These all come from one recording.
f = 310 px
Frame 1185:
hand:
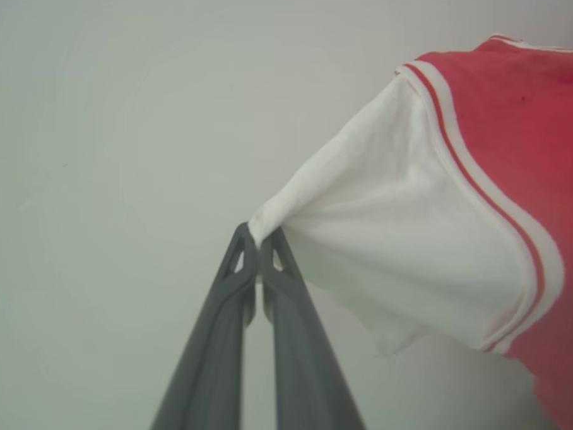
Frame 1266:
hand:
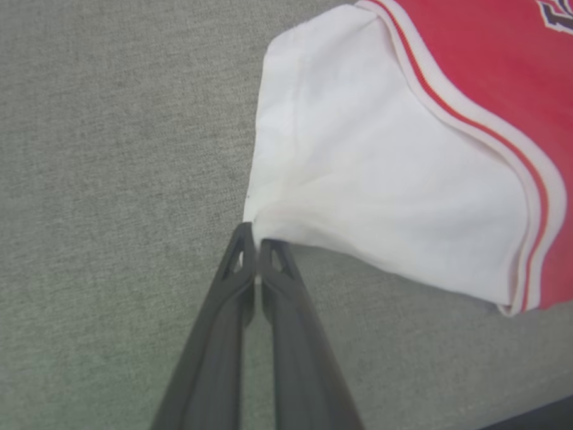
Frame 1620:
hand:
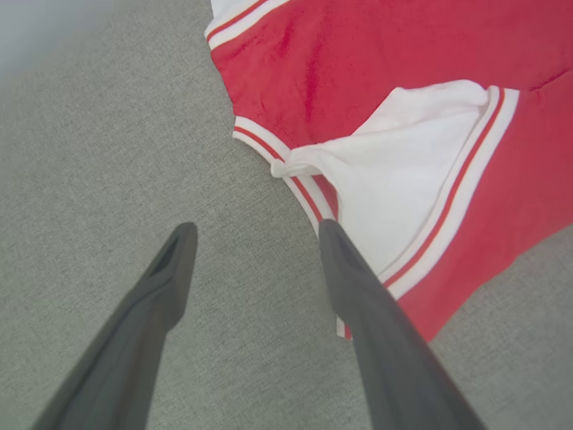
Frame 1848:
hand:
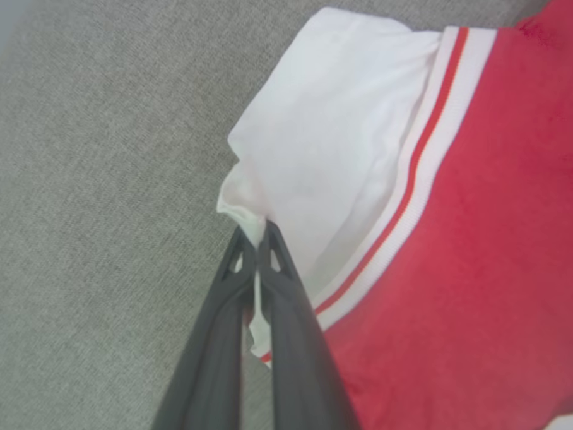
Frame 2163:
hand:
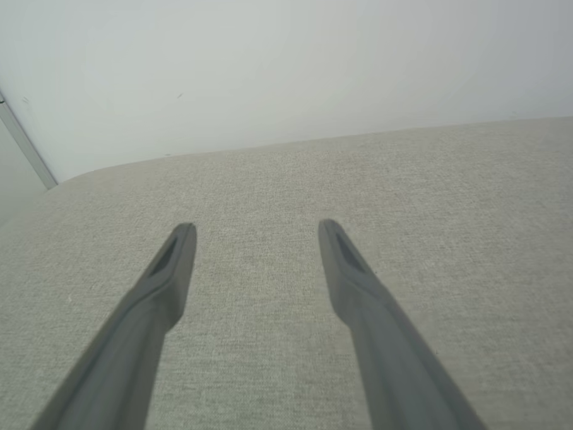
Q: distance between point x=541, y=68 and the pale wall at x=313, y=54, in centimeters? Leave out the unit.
36.8

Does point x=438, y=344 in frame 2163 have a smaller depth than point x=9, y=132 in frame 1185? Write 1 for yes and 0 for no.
1

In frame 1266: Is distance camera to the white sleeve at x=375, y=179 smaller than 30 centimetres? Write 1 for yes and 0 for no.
1

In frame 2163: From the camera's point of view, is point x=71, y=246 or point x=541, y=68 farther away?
point x=541, y=68

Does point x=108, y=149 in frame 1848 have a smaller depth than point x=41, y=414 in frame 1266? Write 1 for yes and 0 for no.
0

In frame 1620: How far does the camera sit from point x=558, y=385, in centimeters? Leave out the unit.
19.0

